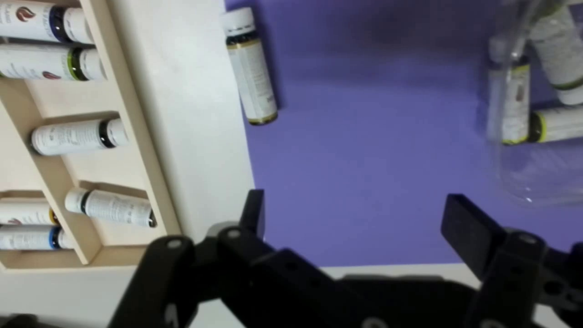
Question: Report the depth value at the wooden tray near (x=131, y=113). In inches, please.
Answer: 9.9 inches

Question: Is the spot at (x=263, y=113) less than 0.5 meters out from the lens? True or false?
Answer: true

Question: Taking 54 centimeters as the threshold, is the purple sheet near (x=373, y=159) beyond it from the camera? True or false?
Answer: false

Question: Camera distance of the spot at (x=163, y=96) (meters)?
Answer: 0.266 meters

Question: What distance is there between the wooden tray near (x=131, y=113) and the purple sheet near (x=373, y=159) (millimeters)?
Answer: 197 millimeters

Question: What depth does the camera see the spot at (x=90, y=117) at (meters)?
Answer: 0.273 meters

